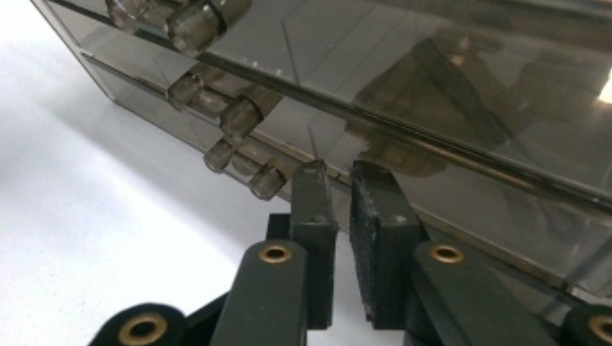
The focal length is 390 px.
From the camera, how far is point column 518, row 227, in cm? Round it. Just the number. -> 7
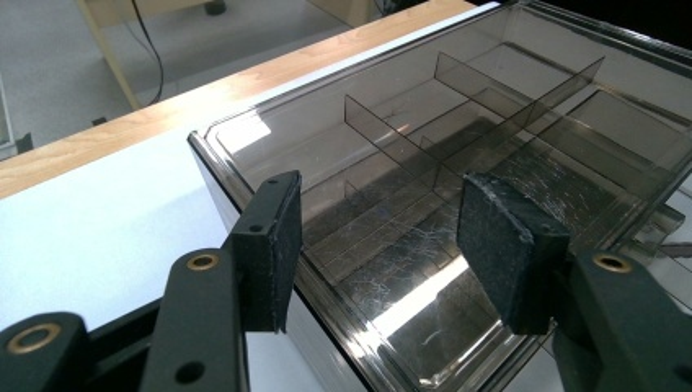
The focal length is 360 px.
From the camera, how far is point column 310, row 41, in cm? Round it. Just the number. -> 177
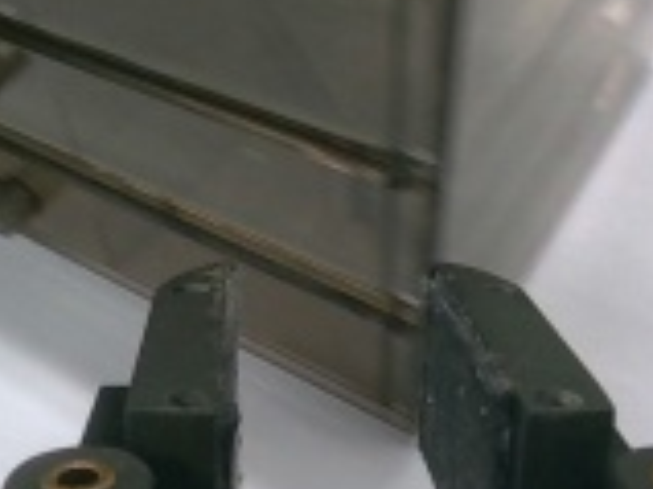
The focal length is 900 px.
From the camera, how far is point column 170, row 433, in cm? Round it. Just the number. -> 7
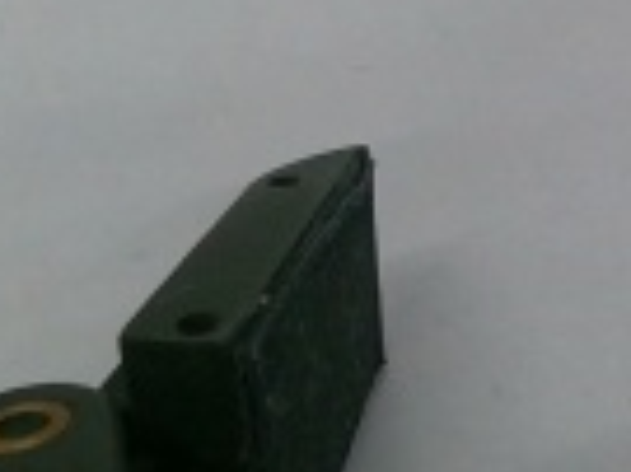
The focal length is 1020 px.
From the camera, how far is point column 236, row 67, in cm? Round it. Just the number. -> 13
